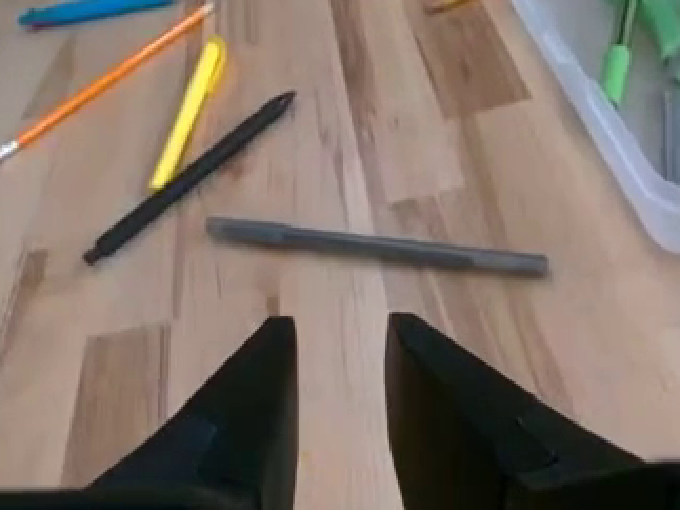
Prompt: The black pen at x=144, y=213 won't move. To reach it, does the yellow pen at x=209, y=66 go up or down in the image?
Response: down

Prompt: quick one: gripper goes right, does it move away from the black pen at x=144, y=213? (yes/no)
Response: yes

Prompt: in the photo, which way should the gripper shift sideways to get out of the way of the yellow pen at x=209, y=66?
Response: right

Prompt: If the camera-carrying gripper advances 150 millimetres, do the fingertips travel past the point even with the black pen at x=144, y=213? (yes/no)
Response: no

